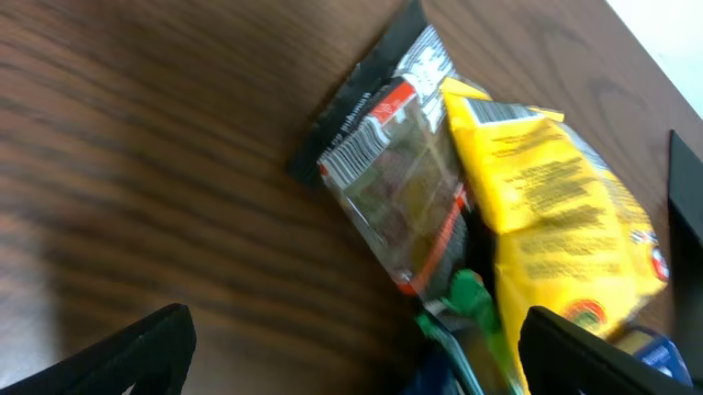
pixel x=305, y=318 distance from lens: 15 cm.
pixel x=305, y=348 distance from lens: 15 cm.
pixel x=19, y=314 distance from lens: 10 cm.
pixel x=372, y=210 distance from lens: 14 cm.
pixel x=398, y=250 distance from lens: 15 cm.
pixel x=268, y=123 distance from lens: 15 cm.
